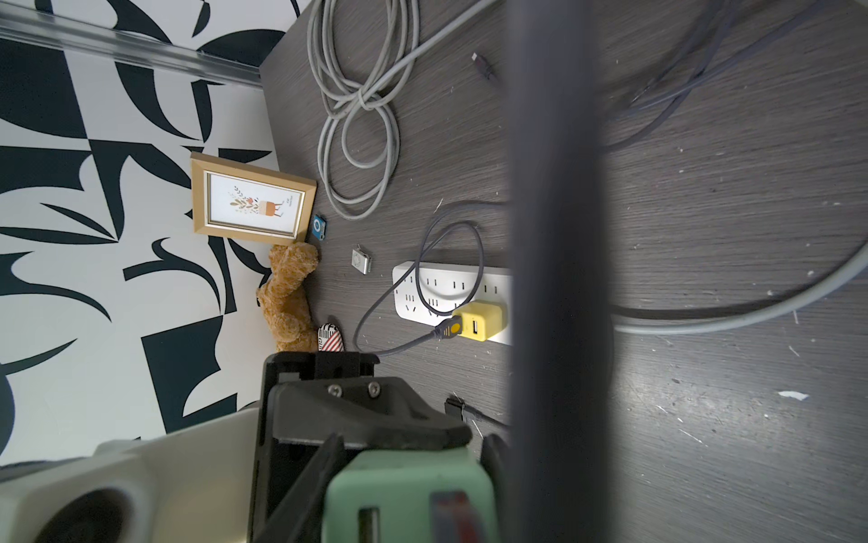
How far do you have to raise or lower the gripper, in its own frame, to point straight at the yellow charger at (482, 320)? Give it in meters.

0.078 m down

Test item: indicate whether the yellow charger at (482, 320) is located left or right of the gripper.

Right

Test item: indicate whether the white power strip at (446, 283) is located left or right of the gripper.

Right

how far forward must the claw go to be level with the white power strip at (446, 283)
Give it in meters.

0.267 m

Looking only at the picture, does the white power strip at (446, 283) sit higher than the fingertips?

Yes

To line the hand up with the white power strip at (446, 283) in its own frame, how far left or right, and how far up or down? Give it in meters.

0.032 m to the right, then 0.089 m down

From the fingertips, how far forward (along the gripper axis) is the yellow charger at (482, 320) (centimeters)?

17.9 cm

